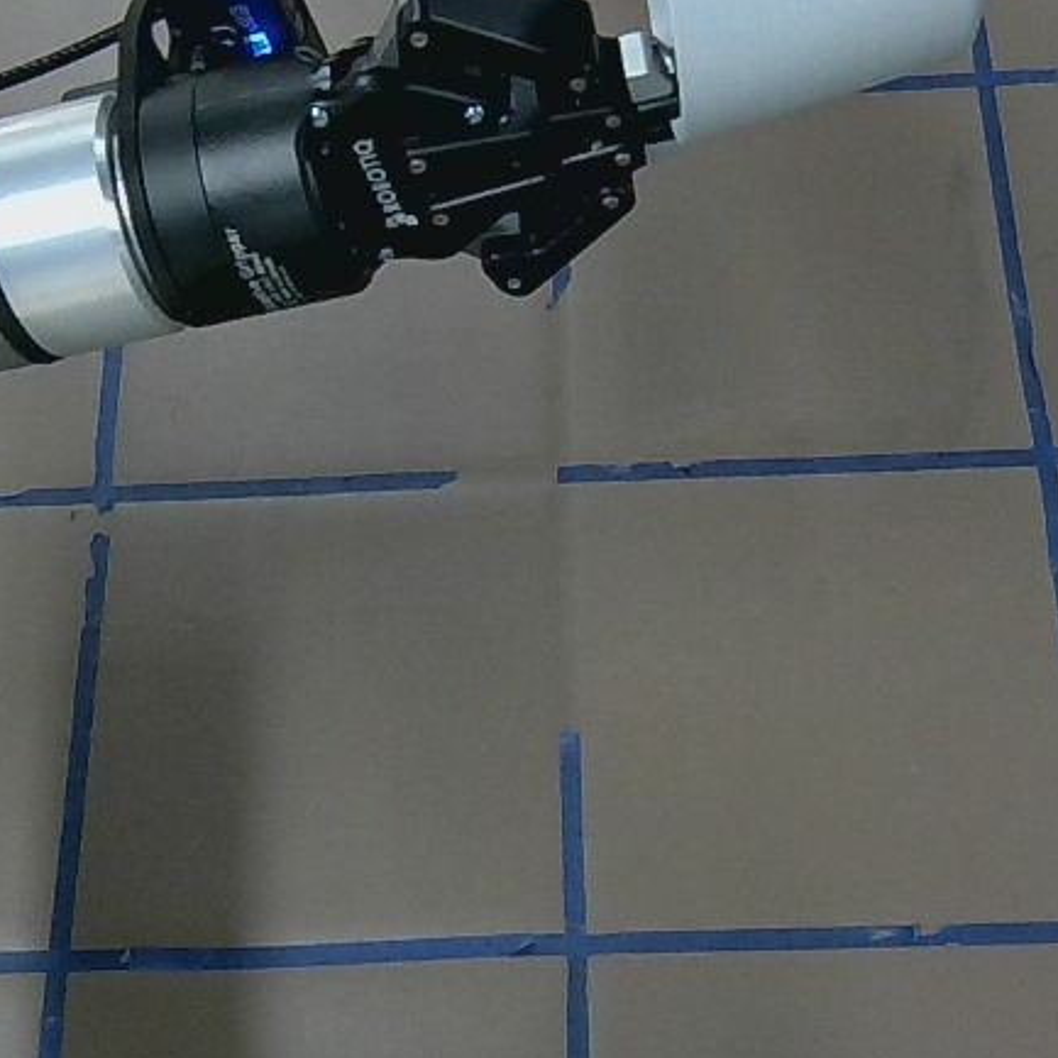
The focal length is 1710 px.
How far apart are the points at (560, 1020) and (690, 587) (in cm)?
21.9
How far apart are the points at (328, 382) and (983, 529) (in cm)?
34.9
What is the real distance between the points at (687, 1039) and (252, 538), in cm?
32.7
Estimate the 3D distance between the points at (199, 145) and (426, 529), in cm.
40.7
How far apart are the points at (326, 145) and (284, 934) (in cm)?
43.4
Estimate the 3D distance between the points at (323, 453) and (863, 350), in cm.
29.0
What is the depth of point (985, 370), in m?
0.898
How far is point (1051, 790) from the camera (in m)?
0.804
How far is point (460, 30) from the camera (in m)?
0.455
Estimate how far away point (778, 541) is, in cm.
86.3
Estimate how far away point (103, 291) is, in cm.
50.1
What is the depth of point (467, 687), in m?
0.839
